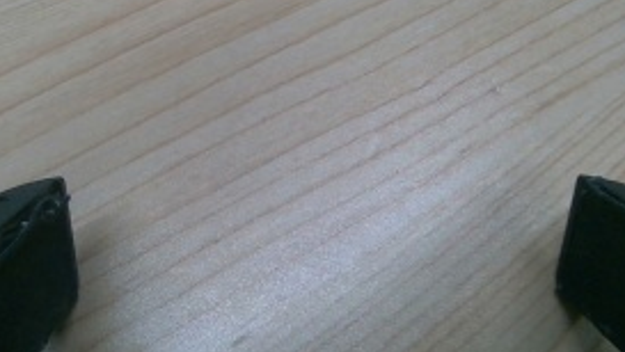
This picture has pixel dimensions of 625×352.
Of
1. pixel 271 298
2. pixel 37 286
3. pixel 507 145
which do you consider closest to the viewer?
pixel 37 286

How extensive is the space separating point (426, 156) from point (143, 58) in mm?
73

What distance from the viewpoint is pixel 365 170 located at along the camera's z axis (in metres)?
0.114

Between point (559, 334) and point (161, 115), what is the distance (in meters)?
0.096

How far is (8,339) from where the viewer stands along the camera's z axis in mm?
65

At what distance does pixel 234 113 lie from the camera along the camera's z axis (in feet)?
0.384

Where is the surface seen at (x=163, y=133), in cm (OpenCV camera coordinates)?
(-3.5, -1.0, 11.3)

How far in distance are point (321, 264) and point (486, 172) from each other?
1.72 inches

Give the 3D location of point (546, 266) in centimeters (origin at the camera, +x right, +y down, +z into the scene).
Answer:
(4.8, 1.9, 10.9)

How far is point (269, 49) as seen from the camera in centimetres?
12.6

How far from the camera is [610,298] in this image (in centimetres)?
8.4

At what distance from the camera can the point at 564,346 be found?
10.2cm

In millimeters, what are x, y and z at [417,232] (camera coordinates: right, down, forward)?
(22, 12, 109)

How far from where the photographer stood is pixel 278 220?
10.7 cm

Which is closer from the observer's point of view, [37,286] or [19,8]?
[37,286]

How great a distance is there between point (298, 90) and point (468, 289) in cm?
5.9

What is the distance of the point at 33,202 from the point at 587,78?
0.128 m

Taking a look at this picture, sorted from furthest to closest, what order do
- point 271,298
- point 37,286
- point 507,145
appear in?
point 507,145, point 271,298, point 37,286

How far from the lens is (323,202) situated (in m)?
0.110

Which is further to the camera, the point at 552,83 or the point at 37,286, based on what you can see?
the point at 552,83

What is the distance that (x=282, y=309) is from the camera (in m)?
0.099

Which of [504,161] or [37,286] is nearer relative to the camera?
[37,286]
